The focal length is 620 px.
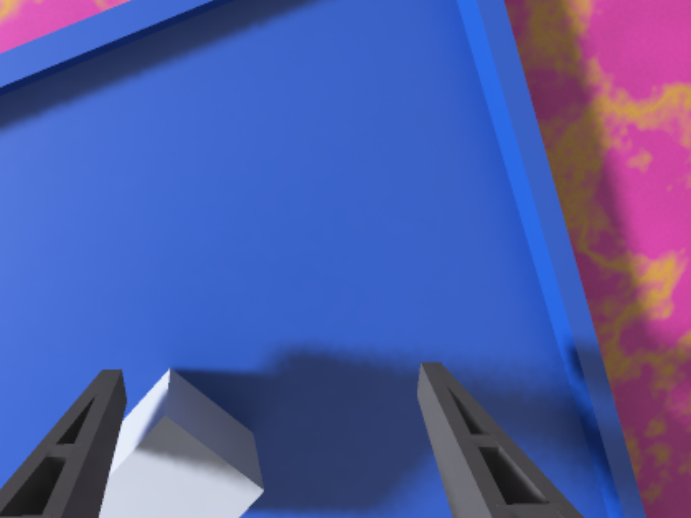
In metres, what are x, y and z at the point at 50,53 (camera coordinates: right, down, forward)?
(-0.064, -0.045, 0.130)

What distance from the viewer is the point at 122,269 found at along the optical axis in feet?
0.496

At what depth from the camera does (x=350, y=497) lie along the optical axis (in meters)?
0.177

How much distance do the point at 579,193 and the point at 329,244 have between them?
0.071 metres

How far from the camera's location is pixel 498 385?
0.596 feet

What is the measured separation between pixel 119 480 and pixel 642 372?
15.3cm

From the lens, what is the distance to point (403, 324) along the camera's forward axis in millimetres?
171

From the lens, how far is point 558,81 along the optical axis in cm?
17.2

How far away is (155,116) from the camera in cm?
14.7

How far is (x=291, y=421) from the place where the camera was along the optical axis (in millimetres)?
169

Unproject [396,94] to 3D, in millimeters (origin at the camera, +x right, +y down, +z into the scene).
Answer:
(12, -41, 160)

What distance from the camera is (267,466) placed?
170 millimetres

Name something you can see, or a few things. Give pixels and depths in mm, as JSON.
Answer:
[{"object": "tray", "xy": [218, 244], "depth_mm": 156}, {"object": "cube", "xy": [178, 475], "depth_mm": 133}]

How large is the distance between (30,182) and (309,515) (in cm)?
11.8
